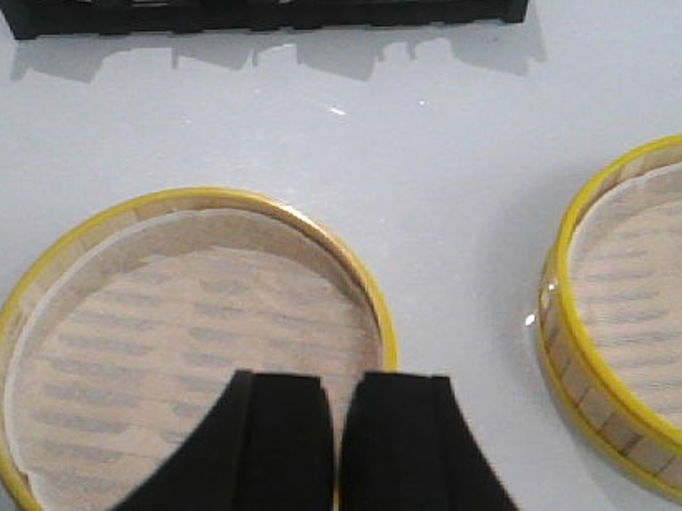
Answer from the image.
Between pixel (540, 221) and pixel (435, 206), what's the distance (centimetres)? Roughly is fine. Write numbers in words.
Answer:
seven centimetres
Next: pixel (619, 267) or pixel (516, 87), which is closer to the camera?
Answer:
pixel (619, 267)
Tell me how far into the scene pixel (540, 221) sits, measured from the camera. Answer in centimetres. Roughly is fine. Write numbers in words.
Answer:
fifty-five centimetres
